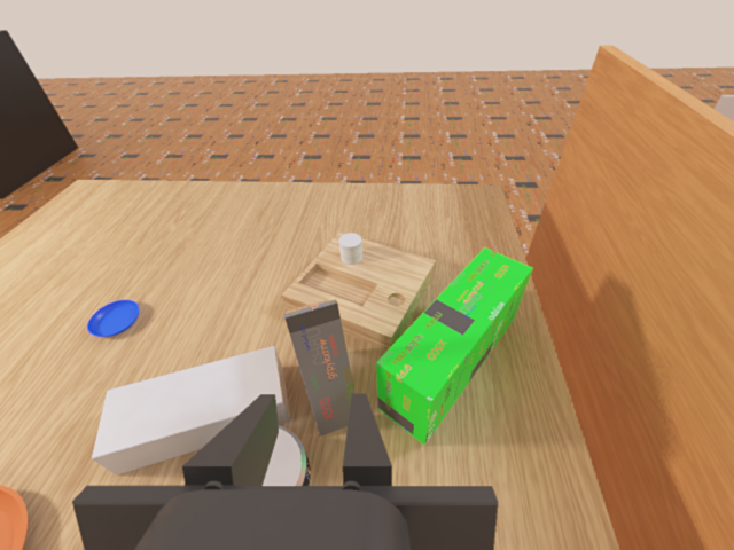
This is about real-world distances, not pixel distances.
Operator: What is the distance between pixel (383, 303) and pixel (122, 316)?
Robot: 37.6 cm
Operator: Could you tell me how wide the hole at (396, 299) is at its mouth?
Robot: 2.4 cm
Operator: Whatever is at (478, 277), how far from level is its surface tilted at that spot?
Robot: 0°
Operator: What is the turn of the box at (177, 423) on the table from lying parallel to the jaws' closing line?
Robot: 17°
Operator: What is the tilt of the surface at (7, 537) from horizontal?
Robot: 1°
